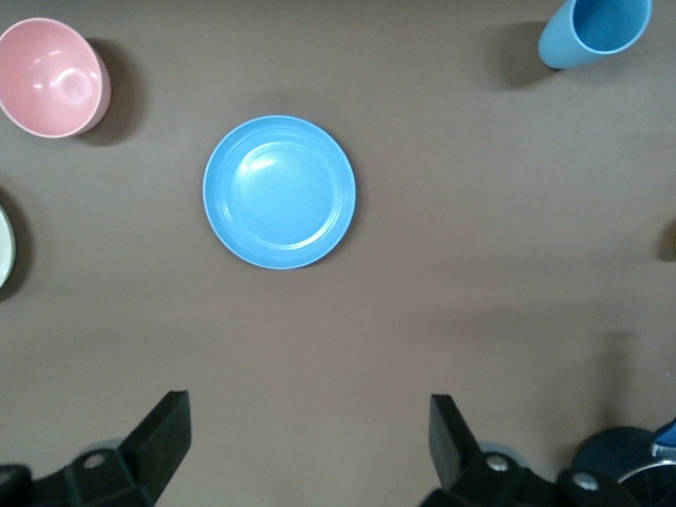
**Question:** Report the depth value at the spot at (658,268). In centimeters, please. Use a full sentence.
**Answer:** The z-distance from the camera to the spot at (658,268) is 54.9 cm.

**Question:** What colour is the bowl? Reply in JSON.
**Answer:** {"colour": "pink"}

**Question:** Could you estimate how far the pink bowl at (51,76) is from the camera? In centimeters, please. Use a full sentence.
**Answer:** The depth at the pink bowl at (51,76) is 52.4 cm.

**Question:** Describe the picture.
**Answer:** A robot gripper is over a plain greyish surface with a blue plate near the middle, a pink bowl at the upper left, a blue cup at the upper right and other items cut off at the edges.

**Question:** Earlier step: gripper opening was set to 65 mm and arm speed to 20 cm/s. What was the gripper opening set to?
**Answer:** 65 mm

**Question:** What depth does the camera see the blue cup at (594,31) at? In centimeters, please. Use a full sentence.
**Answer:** The camera sees the blue cup at (594,31) at a depth of 47.4 cm.

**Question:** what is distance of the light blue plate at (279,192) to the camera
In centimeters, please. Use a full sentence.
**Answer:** The light blue plate at (279,192) has a depth from the camera of 54.8 cm.

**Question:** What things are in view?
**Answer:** Plate, bowl, cup, gripper fingers, partly visible items at the edges

